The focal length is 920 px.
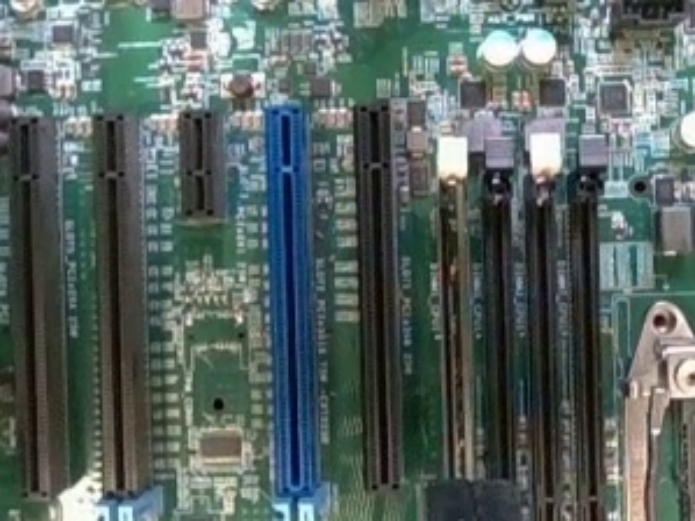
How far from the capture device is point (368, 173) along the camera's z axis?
21.7 centimetres

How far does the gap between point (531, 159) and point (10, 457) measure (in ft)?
0.477

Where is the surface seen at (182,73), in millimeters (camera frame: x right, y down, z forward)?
(-40, -46, 226)

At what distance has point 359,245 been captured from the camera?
22.0 cm

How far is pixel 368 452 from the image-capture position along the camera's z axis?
0.216m

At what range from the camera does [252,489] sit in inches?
8.84

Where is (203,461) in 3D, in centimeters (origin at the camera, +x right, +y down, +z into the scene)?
(-3.5, 4.9, 22.5)

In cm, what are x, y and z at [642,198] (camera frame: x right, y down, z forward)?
(7.1, -1.5, 21.6)

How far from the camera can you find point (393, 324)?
21.8 centimetres

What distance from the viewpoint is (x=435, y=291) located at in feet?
0.722

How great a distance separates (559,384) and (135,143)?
0.117 meters

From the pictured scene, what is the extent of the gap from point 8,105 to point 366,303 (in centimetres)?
9.9

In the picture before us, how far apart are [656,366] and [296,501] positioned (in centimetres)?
9.1

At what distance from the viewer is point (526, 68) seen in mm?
218

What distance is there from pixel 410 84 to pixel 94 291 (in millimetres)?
92

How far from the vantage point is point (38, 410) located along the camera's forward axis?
0.719ft

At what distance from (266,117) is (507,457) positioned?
0.099 meters

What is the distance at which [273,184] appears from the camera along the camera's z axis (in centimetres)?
21.7
